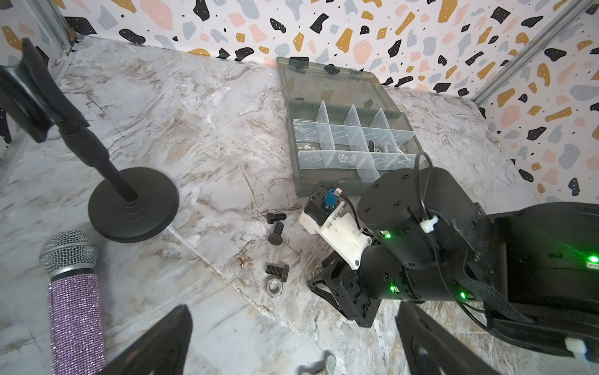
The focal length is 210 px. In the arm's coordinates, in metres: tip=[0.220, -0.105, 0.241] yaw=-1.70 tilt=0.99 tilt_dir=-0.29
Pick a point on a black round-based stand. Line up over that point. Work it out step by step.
Black round-based stand: at (133, 205)
Spot straight below the gripper: (255, 316)
Error right in the picture ≈ -0.189 m
Error up in the picture ≈ 0.134 m
Picture right, in the arm's axes = (cos(yaw), sin(yaw)) = (cos(-1.70), sin(-1.70)) = (-0.129, -0.992)
Picture up, in the arm's axes = (-sin(yaw), cos(yaw)) = (0.992, -0.129)
Move = error right * picture right + error up * picture up = -0.189 * (-0.129, -0.992) + 0.134 * (0.992, -0.129) = (0.157, 0.170) m
Goal = tip + move = (0.220, -0.105) + (0.157, 0.170) = (0.377, 0.065) m
Length of the move = sqrt(0.157^2 + 0.170^2) = 0.231 m
Lined up already (within 0.02 m)? 0.231 >= 0.02, so no
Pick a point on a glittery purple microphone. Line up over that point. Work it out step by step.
Glittery purple microphone: at (74, 292)
Spot straight below the gripper: (255, 316)
Error right in the picture ≈ -0.206 m
Error up in the picture ≈ 0.022 m
Picture right, in the arm's axes = (cos(yaw), sin(yaw)) = (cos(-1.70), sin(-1.70)) = (-0.129, -0.992)
Picture up, in the arm's axes = (-sin(yaw), cos(yaw)) = (0.992, -0.129)
Move = error right * picture right + error up * picture up = -0.206 * (-0.129, -0.992) + 0.022 * (0.992, -0.129) = (0.048, 0.202) m
Goal = tip + move = (0.220, -0.105) + (0.048, 0.202) = (0.268, 0.097) m
Length of the move = sqrt(0.048^2 + 0.202^2) = 0.208 m
Lined up already (within 0.02 m)? 0.208 >= 0.02, so no
